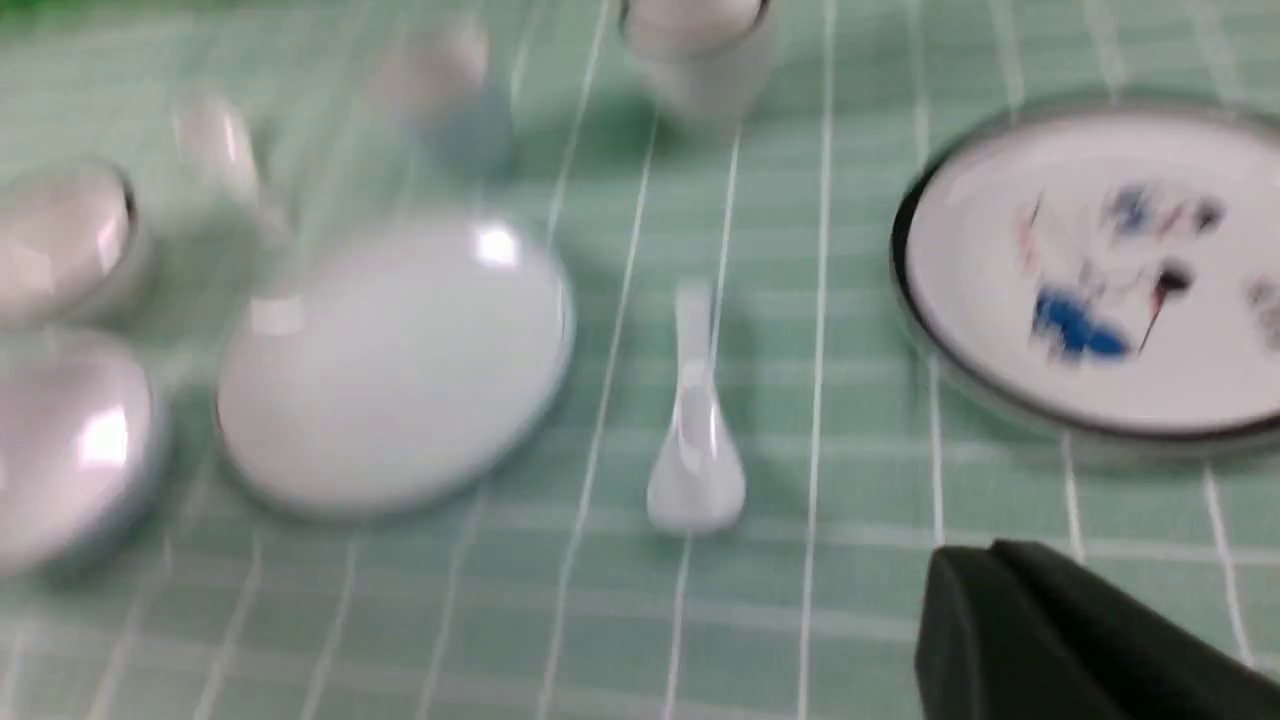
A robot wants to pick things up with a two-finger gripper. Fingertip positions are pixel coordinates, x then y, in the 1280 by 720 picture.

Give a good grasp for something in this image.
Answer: [[655, 404], [746, 399]]

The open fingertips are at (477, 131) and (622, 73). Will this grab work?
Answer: No

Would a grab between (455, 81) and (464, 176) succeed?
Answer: No

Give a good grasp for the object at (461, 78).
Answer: [[378, 130], [502, 78]]

